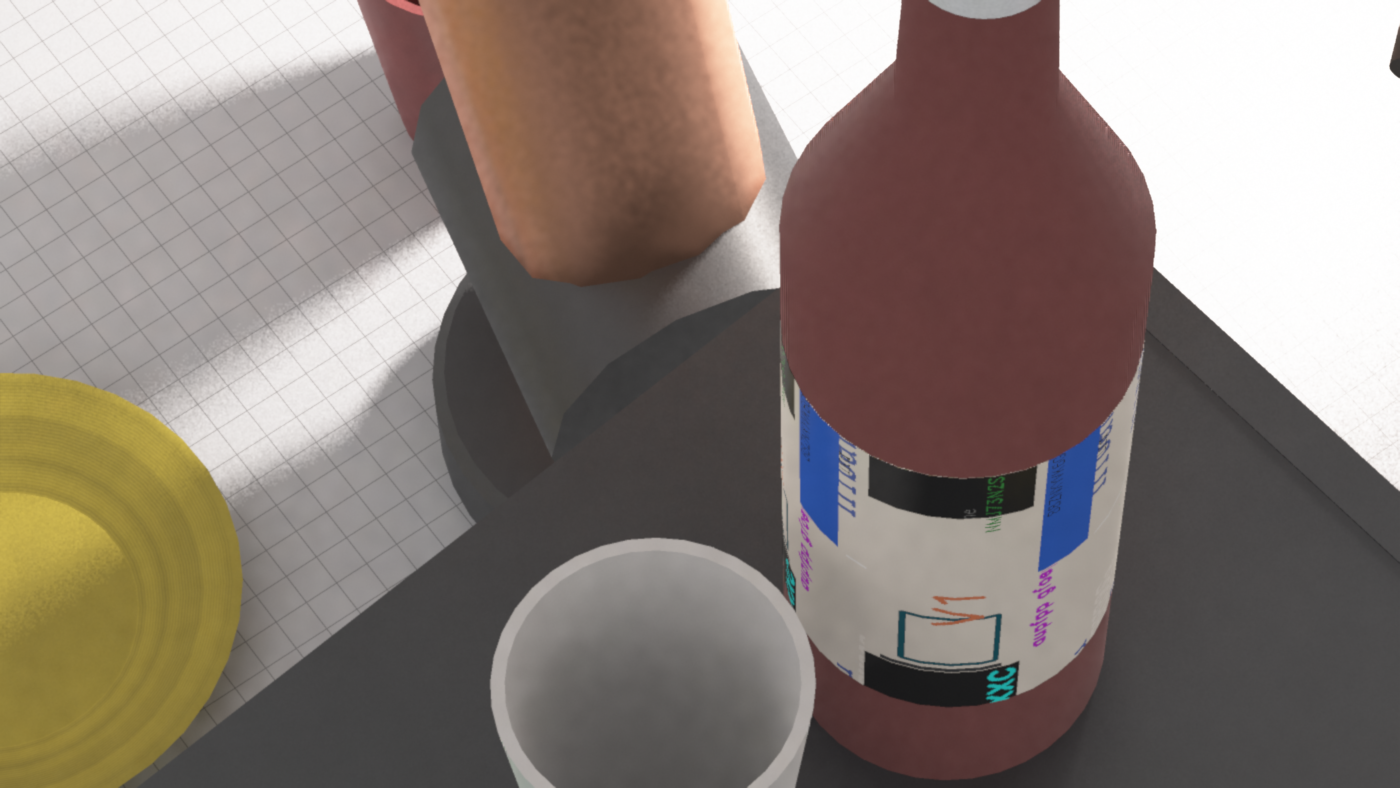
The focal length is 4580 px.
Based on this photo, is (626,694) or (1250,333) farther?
(1250,333)

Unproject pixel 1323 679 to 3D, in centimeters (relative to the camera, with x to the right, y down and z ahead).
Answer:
(14.7, 6.7, 107.7)

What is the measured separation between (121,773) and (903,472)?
51.0 cm

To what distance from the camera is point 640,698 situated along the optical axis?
40.44 inches

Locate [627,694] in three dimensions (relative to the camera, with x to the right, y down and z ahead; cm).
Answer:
(-1.6, 6.7, 102.4)

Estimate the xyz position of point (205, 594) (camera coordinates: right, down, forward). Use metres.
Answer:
(-0.154, 0.062, 1.422)

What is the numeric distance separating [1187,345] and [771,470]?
0.11m

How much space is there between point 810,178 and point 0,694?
577 mm

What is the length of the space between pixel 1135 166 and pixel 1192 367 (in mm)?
203

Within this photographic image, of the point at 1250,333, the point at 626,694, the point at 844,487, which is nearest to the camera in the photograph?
the point at 844,487

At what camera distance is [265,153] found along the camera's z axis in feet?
4.98

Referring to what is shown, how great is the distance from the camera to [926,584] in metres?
0.98

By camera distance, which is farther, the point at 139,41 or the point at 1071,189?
the point at 139,41

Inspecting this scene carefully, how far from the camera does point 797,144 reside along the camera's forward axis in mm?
1516

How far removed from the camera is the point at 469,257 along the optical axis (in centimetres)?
136.2

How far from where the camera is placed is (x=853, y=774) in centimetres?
106.8

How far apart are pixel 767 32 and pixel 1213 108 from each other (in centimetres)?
15.1

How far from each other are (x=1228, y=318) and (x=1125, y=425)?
527 mm

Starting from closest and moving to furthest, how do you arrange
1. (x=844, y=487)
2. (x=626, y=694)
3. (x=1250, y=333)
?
(x=844, y=487), (x=626, y=694), (x=1250, y=333)

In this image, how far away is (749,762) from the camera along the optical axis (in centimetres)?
103.1

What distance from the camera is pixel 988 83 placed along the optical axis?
0.85 m

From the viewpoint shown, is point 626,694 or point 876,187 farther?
point 626,694

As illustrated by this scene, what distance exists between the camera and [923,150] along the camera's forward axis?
87.3cm
